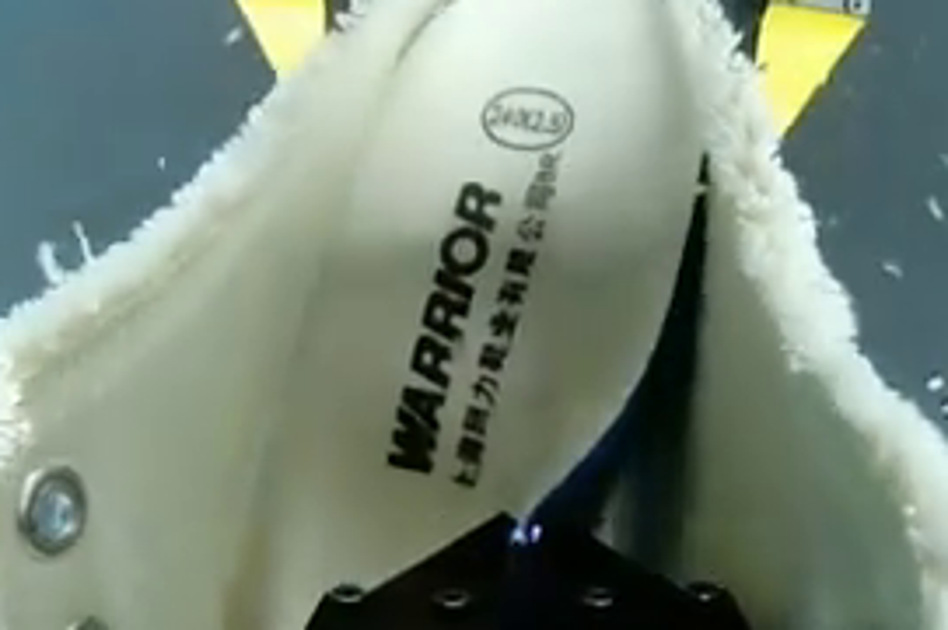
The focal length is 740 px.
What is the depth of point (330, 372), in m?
0.11
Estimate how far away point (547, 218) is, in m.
0.11
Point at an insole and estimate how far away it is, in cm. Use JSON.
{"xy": [505, 239], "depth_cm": 11.4}
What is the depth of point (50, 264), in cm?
16.3
